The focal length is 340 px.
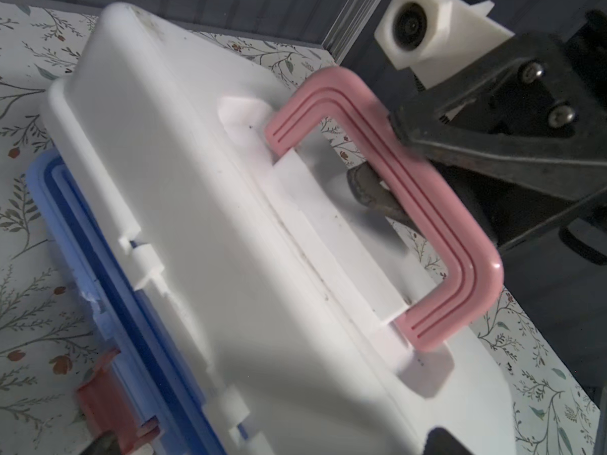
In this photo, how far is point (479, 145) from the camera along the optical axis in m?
0.128

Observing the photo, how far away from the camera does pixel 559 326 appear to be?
1.905ft

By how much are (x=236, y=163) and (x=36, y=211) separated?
0.207 m

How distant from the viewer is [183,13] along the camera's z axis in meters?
0.494

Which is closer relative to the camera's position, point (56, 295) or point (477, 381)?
point (477, 381)

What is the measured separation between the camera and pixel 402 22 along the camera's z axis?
0.670ft

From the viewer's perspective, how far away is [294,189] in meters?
0.144

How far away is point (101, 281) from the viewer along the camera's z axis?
0.440 ft

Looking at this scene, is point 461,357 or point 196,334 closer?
point 196,334

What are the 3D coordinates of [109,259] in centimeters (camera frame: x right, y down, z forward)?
(-8.0, 1.3, 13.2)

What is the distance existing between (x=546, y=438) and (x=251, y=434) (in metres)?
0.462

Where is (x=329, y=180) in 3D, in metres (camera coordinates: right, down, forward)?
(0.012, -0.021, 0.169)

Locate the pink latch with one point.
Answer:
[110,409]

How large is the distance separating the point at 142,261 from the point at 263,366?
0.055 m

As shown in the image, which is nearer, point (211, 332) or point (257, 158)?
point (211, 332)

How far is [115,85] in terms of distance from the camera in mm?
120

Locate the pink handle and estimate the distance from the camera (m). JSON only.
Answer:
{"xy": [442, 224], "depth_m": 0.132}

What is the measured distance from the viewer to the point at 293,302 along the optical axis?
10.4cm

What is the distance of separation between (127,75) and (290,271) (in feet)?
0.281
